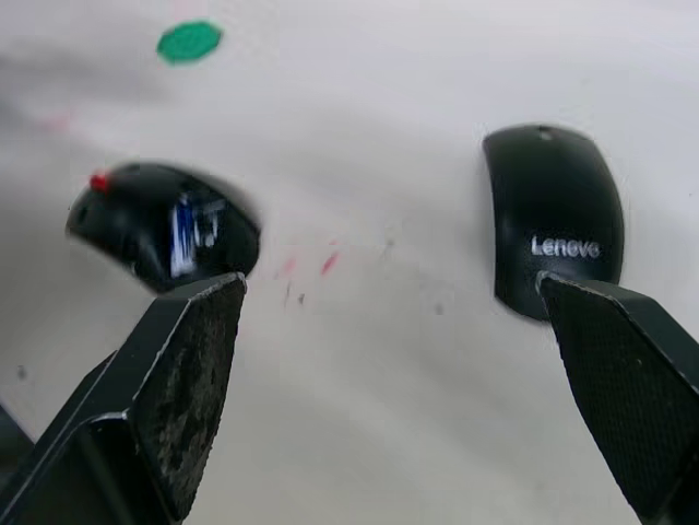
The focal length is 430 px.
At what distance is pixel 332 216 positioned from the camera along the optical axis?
21.9cm

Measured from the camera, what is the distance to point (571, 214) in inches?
6.82

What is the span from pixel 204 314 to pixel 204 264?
126 millimetres

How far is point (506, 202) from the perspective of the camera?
0.183 m

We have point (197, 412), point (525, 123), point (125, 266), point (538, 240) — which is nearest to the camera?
point (197, 412)

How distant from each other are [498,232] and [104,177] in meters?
0.199

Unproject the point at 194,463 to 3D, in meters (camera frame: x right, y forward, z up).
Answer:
(-0.025, 0.069, -0.034)

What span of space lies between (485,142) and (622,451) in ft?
0.601

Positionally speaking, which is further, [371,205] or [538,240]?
[371,205]

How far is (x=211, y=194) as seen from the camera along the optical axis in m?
0.209

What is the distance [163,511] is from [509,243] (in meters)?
0.156

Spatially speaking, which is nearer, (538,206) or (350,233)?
(538,206)

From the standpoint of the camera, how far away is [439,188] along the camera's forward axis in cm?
21.9

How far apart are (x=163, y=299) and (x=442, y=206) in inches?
6.51

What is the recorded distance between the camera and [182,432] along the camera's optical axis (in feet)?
0.213

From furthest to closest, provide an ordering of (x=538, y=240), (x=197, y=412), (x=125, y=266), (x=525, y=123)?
(x=525, y=123) → (x=125, y=266) → (x=538, y=240) → (x=197, y=412)

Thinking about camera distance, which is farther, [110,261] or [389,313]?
[110,261]

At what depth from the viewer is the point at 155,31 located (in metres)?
0.331

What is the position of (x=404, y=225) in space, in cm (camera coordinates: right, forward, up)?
(2.8, 21.1, 1.6)

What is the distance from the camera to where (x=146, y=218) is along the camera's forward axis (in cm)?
20.1

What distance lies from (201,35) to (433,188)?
0.221 m

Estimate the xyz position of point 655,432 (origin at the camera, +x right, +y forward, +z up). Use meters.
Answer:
(0.046, 0.062, -0.026)

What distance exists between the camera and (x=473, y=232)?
20.5cm
